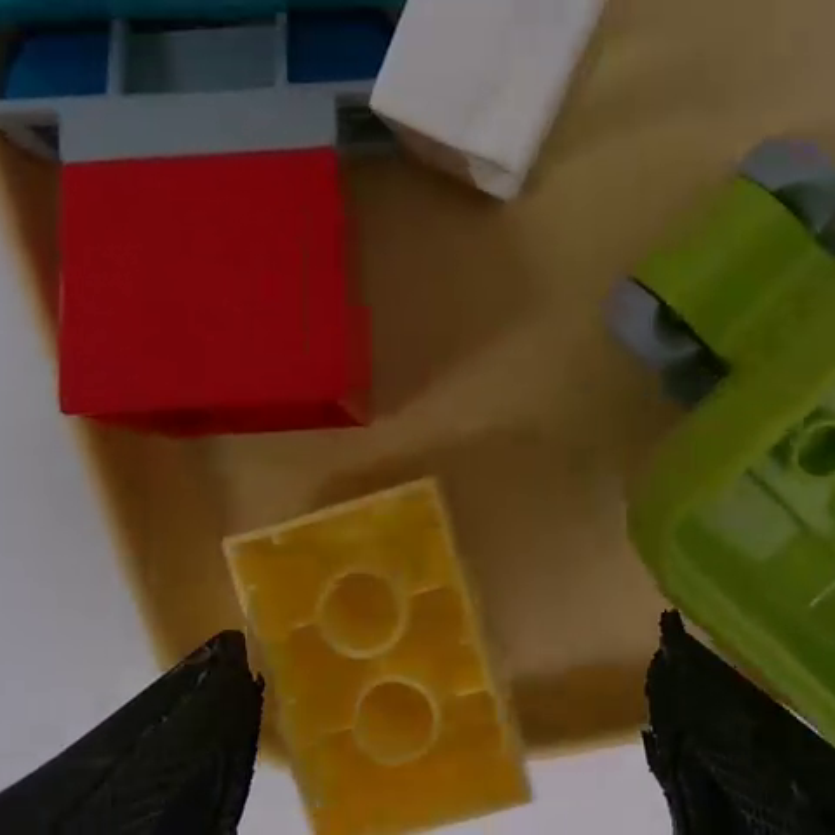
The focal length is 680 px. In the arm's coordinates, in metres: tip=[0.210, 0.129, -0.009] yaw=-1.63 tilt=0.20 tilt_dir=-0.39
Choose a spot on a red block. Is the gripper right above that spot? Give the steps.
Red block: pixel (204, 286)
Going straight down, the gripper lands at: (446, 670)
Error right in the picture ≈ -0.027 m
Error up in the picture ≈ 0.053 m
Picture right, in the arm's axes = (cos(yaw), sin(yaw)) = (cos(-1.63), sin(-1.63)) = (-0.059, -0.998)
Picture up, in the arm's axes = (-sin(yaw), cos(yaw)) = (0.998, -0.059)
Move = error right · picture right + error up · picture up = -0.027 · (-0.059, -0.998) + 0.053 · (0.998, -0.059) = (0.054, 0.024) m
Goal = tip + move = (0.210, 0.129) + (0.054, 0.024) = (0.264, 0.153) m
Distance to move = √(0.054² + 0.024²) = 0.059 m
Lined up (within 0.02 m)? 0.059 ≥ 0.02, so no
